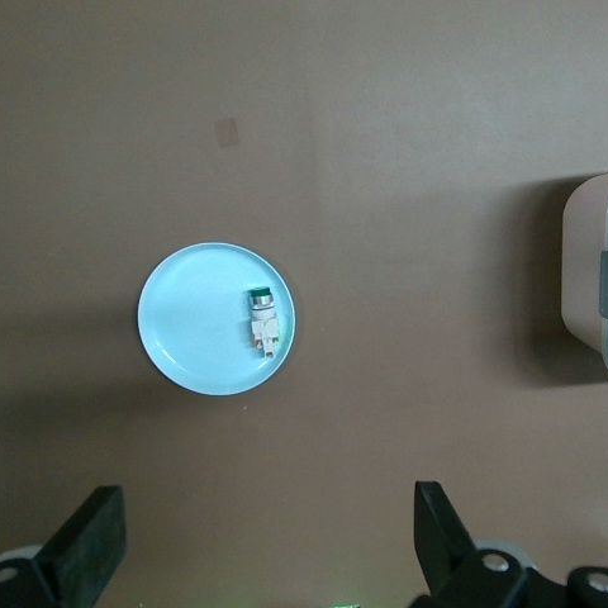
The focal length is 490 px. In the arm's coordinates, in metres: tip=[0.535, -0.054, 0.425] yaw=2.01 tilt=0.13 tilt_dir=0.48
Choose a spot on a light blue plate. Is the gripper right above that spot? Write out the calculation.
Light blue plate: pixel (193, 303)
Where the gripper would land: (292, 284)
Error right in the picture ≈ -0.120 m
Error up in the picture ≈ -0.020 m
Picture right, in the arm's axes = (cos(yaw), sin(yaw)) = (cos(2.01), sin(2.01)) = (-0.425, 0.905)
Picture up, in the arm's axes = (-sin(yaw), cos(yaw)) = (-0.905, -0.425)
Move = error right · picture right + error up · picture up = -0.120 · (-0.425, 0.905) + (-0.020) · (-0.905, -0.425) = (0.069, -0.100) m
Target = tip + move = (0.535, -0.054) + (0.069, -0.100) = (0.604, -0.154) m
Distance to move = √(0.069² + (-0.100)²) = 0.121 m
Lined up (within 0.02 m)? 0.121 ≥ 0.02, so no
